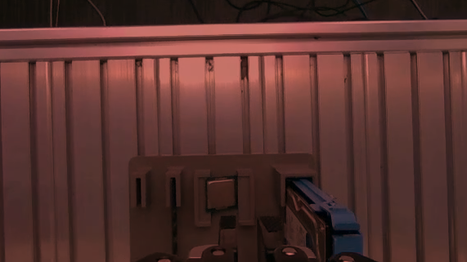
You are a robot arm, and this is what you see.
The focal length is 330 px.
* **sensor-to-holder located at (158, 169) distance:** 14.2 inches
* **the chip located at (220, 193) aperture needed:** 1.3 inches
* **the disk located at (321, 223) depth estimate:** 8.7 inches
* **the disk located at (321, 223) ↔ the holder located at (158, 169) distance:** 7.8 inches
